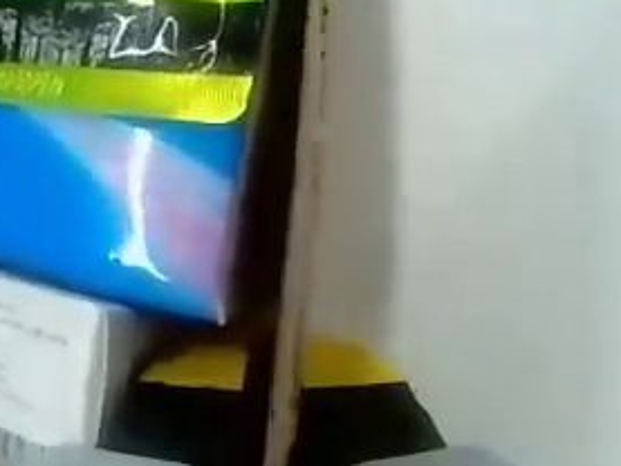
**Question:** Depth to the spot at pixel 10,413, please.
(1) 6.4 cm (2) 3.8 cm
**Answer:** (1) 6.4 cm

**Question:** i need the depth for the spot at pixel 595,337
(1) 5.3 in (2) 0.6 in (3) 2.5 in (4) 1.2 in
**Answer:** (1) 5.3 in

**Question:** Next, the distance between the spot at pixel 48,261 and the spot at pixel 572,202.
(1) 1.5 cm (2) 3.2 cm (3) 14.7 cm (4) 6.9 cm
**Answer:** (3) 14.7 cm

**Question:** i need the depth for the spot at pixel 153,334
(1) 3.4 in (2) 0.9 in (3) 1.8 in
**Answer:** (1) 3.4 in

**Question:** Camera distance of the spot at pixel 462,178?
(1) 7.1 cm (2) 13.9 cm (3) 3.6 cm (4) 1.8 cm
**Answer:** (2) 13.9 cm

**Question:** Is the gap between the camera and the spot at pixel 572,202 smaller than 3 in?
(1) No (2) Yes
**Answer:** (1) No

